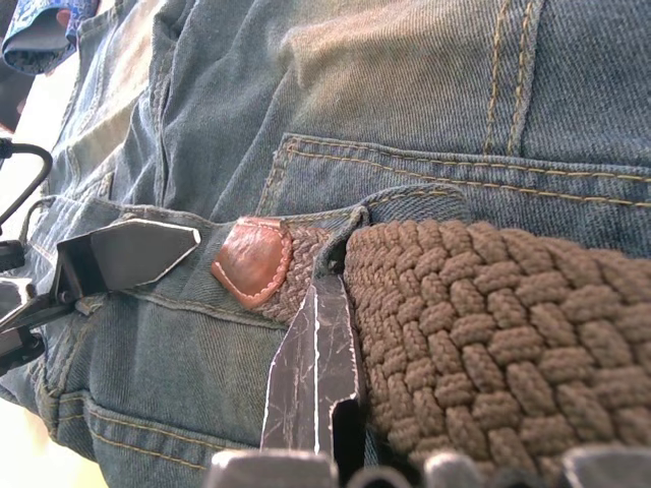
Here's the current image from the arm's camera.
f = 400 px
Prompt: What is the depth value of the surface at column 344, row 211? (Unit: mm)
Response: That's 135 mm.

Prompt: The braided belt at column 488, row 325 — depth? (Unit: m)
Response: Approximately 0.061 m.

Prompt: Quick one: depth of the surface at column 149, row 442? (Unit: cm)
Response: Its depth is about 16.0 cm.

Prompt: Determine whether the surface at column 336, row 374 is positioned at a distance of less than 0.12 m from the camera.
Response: yes

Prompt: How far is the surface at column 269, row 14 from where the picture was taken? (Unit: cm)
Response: I'd estimate 20.5 cm.

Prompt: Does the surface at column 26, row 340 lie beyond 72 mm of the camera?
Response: yes

